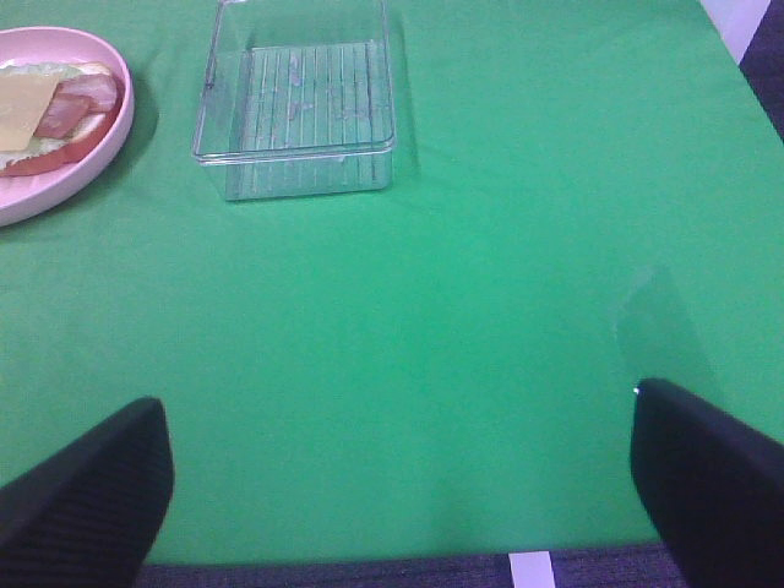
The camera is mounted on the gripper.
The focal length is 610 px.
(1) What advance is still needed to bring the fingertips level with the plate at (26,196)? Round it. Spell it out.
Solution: thirty centimetres
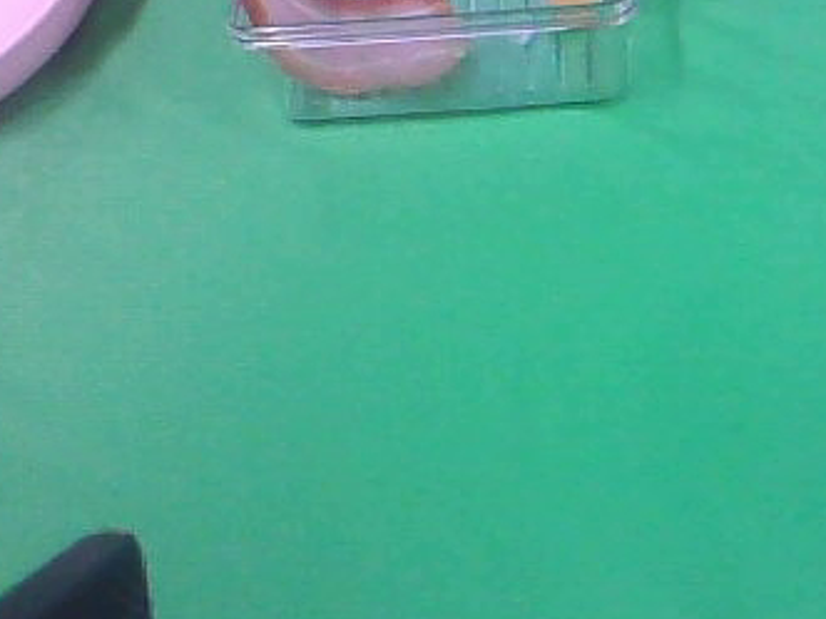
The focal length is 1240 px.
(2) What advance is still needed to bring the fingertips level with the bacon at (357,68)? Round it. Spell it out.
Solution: thirty-one centimetres
